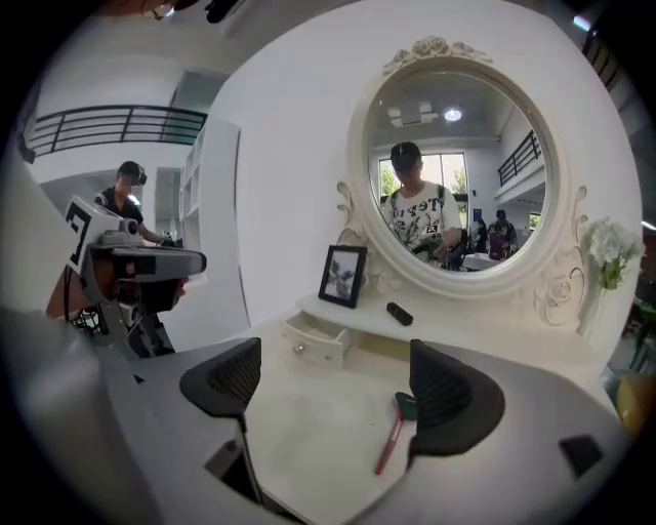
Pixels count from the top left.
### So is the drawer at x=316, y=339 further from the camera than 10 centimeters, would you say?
yes

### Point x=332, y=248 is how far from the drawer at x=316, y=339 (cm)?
24.7

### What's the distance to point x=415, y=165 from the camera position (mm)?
319

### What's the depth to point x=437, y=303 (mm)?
313

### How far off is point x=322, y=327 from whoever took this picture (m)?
0.390

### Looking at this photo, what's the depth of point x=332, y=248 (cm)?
43.5

